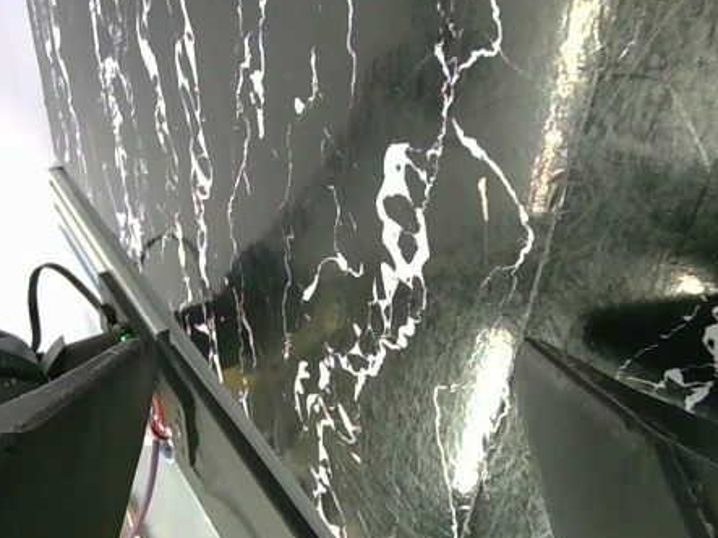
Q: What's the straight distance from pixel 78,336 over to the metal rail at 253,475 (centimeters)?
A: Approximately 53.7 centimeters.
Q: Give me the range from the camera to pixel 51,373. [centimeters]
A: 45.4 centimeters or so.
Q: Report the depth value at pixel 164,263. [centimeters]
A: 41.7 centimeters.
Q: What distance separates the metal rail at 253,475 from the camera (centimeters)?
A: Approximately 37.8 centimeters.
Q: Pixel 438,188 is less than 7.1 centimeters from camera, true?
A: No
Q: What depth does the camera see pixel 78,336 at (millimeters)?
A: Roughly 819 millimeters.
